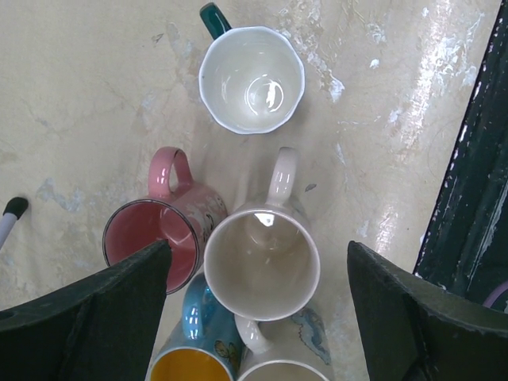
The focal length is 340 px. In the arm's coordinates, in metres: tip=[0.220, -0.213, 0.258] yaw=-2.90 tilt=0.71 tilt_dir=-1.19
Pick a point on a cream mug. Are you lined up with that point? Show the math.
Cream mug: pixel (261, 266)
Spot straight below the gripper: (283, 204)
Offset right in the image ~ -0.028 m
Offset up in the image ~ -0.075 m
Image right, in the arm's axes = (cos(yaw), sin(yaw)) = (cos(-2.90), sin(-2.90)) = (-0.971, -0.239)
Image up, in the arm's axes = (-sin(yaw), cos(yaw)) = (0.239, -0.971)
Move = offset right * image right + offset up * image up = -0.028 * (-0.971, -0.239) + (-0.075) * (0.239, -0.971) = (0.009, 0.080) m
Goal = tip + move = (0.220, -0.213) + (0.009, 0.080) = (0.229, -0.133) m
Distance to move = sqrt(0.009**2 + 0.080**2) = 0.081 m
Lined up (within 0.02 m)? 0.081 >= 0.02, so no
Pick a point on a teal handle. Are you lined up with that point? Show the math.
Teal handle: pixel (214, 21)
Spot straight below the gripper: (283, 204)
Offset right in the image ~ -0.059 m
Offset up in the image ~ 0.144 m
Image right, in the arm's axes = (cos(yaw), sin(yaw)) = (cos(-2.90), sin(-2.90)) = (-0.971, -0.239)
Image up, in the arm's axes = (-sin(yaw), cos(yaw)) = (0.239, -0.971)
Move = offset right * image right + offset up * image up = -0.059 * (-0.971, -0.239) + 0.144 * (0.239, -0.971) = (0.092, -0.126) m
Goal = tip + move = (0.220, -0.213) + (0.092, -0.126) = (0.312, -0.339) m
Distance to move = sqrt(0.092**2 + (-0.126)**2) = 0.156 m
Lined up (within 0.02 m)? 0.156 >= 0.02, so no
